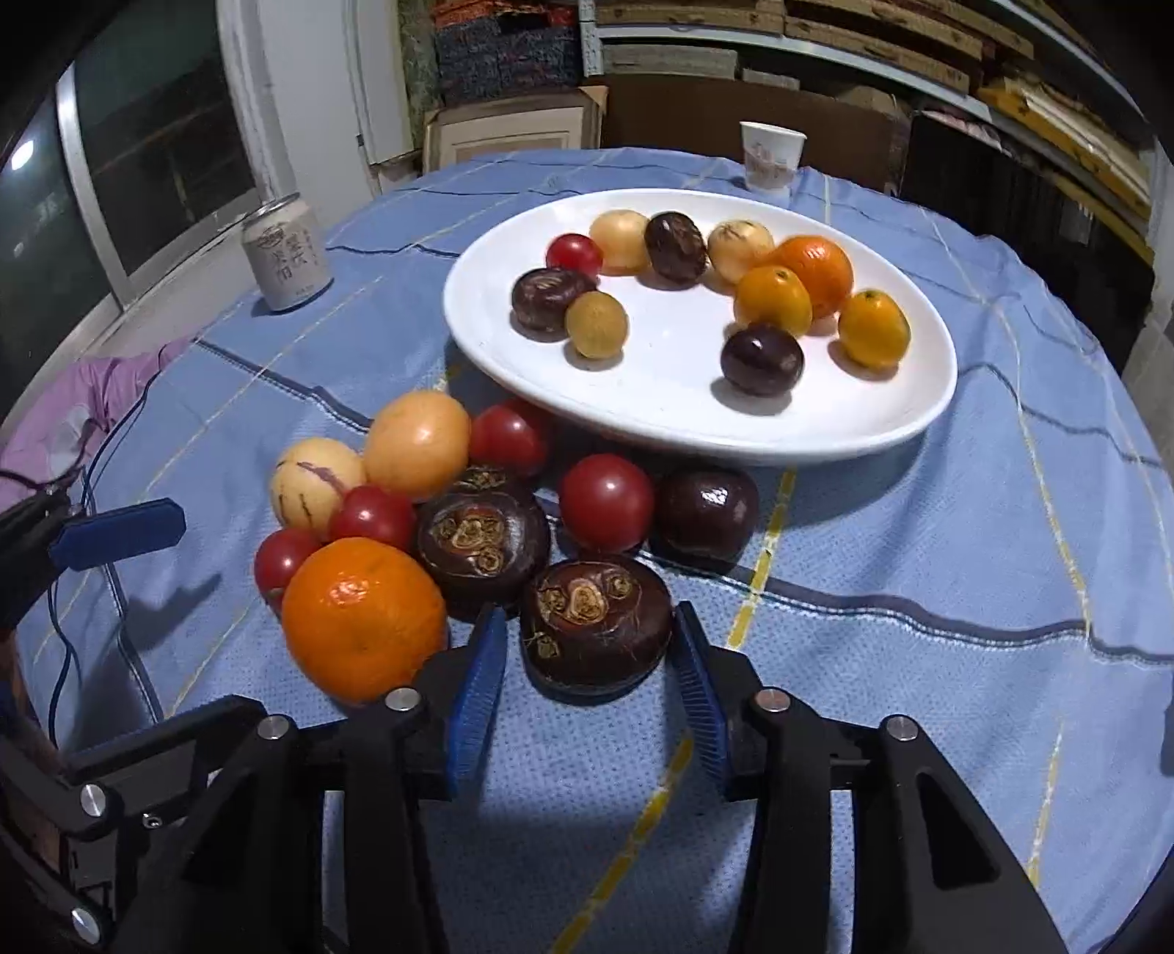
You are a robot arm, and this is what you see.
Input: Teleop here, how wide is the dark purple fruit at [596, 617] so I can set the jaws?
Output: 3.8 cm
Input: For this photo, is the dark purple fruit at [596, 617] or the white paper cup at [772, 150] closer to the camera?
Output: the dark purple fruit
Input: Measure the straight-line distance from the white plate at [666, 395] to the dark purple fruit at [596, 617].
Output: 10.1 cm
